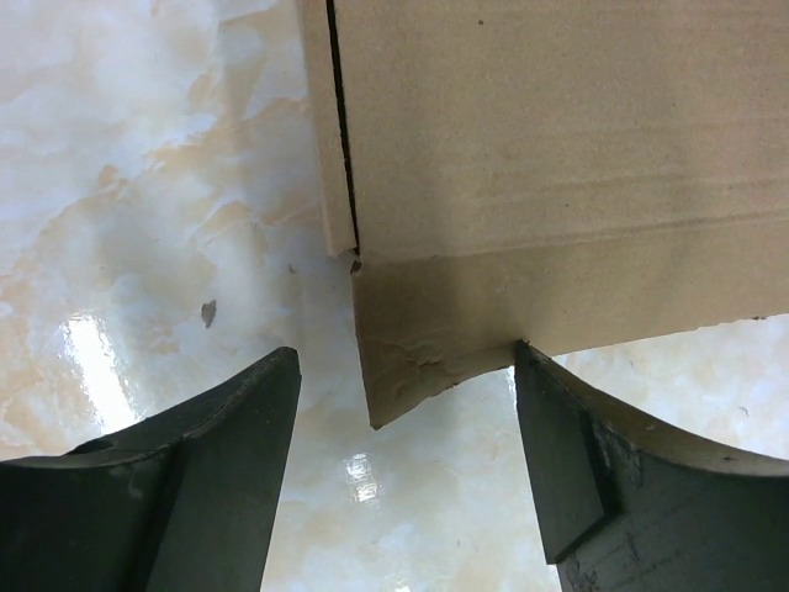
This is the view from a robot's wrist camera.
How far in front of the tool tip does the box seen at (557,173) sit along the approach axis, ignoring sideways offset? (in metres)
Answer:
Still 0.025 m.
Say whether the arm needs to shift left or right to align with the box.
Answer:
Right, I think.
